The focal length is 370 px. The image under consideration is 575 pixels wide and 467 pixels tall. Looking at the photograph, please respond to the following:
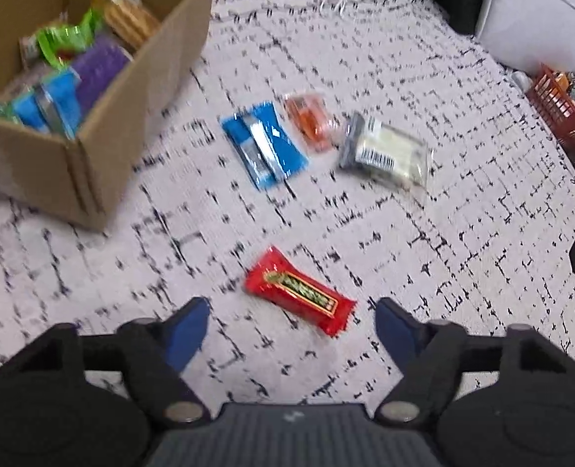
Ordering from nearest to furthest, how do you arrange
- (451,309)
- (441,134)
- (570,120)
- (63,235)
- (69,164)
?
(69,164) → (63,235) → (451,309) → (441,134) → (570,120)

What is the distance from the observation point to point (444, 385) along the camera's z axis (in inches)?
2.79

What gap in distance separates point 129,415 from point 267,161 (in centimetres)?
22.8

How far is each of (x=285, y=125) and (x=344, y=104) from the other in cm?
7.4

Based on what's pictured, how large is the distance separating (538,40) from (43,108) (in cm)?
67.9

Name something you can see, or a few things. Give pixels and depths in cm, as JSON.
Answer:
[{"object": "blue packet", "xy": [265, 144], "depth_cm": 27.0}, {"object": "patterned bedspread", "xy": [445, 203], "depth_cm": 31.7}, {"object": "cardboard box", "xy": [50, 164], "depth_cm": 14.3}, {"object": "orange packet", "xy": [310, 118], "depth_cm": 29.3}, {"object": "pale cracker pack", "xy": [388, 152], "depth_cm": 29.5}, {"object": "red candy bar", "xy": [299, 291], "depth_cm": 22.5}]

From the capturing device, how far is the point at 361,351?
234 mm

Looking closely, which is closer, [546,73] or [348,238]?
[348,238]

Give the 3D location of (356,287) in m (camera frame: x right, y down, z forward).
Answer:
(0.048, 0.038, 0.255)

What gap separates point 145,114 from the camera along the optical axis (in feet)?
0.685

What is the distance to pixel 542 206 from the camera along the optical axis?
0.372m

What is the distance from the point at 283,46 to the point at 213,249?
0.227m

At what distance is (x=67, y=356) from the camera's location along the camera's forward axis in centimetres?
7.3

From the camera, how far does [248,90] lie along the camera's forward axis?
30.7 cm

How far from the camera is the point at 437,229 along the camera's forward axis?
0.990 feet

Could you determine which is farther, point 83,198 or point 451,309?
point 451,309

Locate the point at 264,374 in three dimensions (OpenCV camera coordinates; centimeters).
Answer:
(-1.4, 8.5, 21.1)

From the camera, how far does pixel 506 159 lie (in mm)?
386
